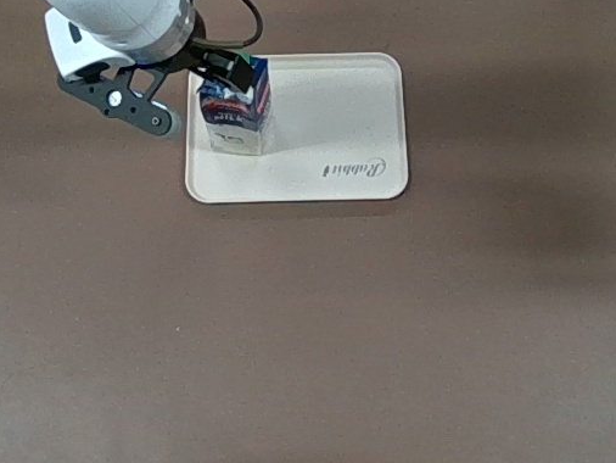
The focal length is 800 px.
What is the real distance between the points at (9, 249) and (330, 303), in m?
0.441
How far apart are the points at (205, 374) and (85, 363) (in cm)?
15.6
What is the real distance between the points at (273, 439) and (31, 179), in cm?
48.2
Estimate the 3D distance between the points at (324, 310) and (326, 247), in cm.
8.3
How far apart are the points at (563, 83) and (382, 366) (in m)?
0.480
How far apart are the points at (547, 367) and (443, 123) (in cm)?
35.0
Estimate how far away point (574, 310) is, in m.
1.037
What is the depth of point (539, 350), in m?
1.026
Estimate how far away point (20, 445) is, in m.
1.002
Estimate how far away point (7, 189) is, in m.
1.121
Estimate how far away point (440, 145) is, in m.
1.122
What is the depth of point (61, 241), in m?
1.089
